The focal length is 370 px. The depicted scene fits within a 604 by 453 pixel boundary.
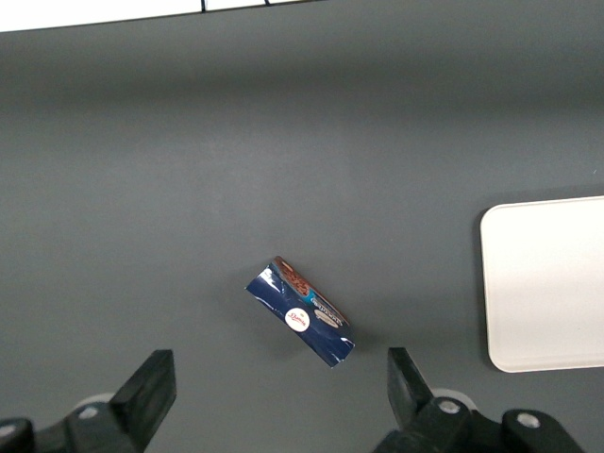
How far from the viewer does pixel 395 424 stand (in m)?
0.456

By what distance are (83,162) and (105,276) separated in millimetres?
72

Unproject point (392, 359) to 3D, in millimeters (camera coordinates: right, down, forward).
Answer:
(33, 49, 139)

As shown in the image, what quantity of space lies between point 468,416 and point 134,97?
0.763 ft

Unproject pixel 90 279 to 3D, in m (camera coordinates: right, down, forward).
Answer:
(-0.137, 0.031, 0.233)

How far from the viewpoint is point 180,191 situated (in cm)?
23.3

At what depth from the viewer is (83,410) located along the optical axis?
104mm

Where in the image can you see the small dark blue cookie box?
(300, 312)

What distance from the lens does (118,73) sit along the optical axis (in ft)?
0.719

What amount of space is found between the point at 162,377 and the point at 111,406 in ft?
0.088

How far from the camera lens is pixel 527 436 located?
0.293 feet

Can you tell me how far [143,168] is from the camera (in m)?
0.227

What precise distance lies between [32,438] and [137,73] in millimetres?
196

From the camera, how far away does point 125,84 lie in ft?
0.721

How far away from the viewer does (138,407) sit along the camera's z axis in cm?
11.7
